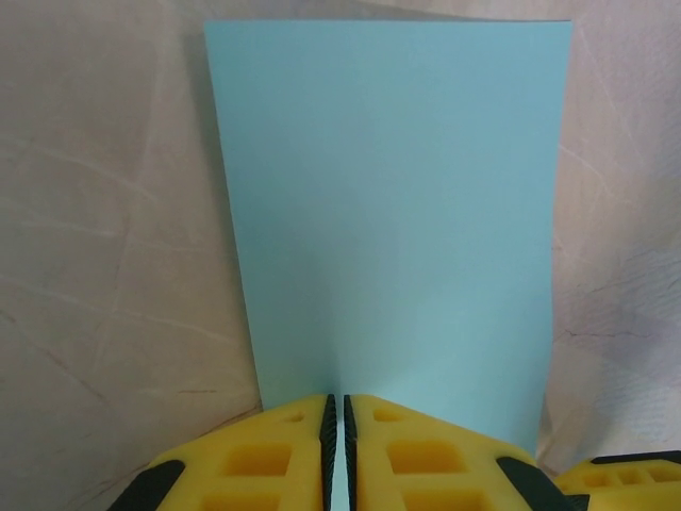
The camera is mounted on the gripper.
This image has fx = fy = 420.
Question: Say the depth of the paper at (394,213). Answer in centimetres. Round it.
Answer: Maybe 9 cm.

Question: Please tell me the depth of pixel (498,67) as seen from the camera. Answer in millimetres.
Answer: It's about 94 mm away.

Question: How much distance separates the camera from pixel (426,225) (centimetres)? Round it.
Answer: About 10 cm from the camera.

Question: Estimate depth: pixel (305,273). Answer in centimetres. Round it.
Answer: The camera is 8 cm from pixel (305,273).

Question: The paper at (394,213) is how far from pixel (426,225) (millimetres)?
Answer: They're about 11 mm apart.

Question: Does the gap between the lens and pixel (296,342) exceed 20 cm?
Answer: no

